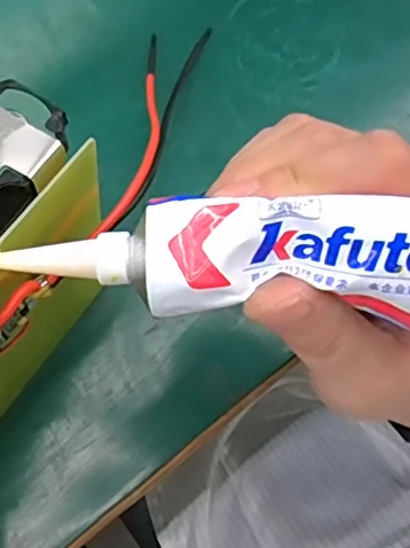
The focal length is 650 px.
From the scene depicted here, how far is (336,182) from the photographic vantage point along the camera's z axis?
16.0 centimetres

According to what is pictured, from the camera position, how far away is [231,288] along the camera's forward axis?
160 millimetres

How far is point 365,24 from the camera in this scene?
39.3 centimetres

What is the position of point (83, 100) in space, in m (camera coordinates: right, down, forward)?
(-0.070, -0.100, 0.358)

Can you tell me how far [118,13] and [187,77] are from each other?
0.067m

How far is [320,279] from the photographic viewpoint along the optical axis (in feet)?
0.520

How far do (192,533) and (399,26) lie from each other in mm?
334

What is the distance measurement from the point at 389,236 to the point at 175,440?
18.4 centimetres

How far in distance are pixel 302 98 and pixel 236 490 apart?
0.842ft

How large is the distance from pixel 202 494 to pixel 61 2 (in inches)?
12.60

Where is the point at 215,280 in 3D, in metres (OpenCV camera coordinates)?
(0.002, 0.001, 0.158)

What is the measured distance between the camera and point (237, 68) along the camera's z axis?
0.373 m

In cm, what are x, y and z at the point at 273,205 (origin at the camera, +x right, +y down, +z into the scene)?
(1.6, -1.7, 15.6)

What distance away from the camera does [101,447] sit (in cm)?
29.8

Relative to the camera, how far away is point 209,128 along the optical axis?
0.358m

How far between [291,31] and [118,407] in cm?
24.1

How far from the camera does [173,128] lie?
1.158ft

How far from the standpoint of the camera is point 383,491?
41.6 centimetres
